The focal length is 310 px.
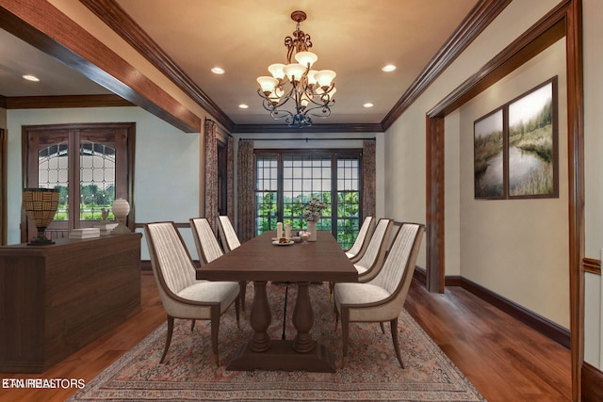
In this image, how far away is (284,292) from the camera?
155 inches

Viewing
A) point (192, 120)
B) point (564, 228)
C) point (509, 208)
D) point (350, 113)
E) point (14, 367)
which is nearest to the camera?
point (14, 367)

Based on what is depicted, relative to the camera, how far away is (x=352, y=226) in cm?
669

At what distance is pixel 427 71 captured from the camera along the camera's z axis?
3.77m

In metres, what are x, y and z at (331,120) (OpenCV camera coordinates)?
(0.60, -1.62, 6.25)

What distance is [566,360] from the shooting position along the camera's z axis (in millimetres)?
2205

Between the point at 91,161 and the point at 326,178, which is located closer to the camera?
the point at 91,161

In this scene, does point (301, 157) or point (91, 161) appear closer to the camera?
point (91, 161)

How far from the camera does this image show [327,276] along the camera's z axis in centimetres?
166

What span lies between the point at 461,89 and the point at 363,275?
207 centimetres

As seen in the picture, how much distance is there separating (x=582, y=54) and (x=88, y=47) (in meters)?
3.31

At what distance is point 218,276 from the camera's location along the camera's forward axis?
1684 millimetres

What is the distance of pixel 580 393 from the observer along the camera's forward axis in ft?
5.52

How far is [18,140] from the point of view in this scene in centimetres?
504

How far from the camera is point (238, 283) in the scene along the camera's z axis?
9.14 feet

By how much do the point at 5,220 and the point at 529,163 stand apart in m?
7.33

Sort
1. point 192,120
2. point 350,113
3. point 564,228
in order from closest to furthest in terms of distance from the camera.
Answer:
1. point 564,228
2. point 192,120
3. point 350,113

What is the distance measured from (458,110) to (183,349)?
14.2 feet

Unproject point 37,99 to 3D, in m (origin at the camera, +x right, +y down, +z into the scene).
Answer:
(-4.18, -1.61, 4.90)

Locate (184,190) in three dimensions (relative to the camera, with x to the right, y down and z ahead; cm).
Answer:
(-186, -16, 490)

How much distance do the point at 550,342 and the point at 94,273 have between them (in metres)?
3.79

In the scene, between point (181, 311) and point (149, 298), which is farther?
point (149, 298)

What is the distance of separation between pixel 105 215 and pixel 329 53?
291cm
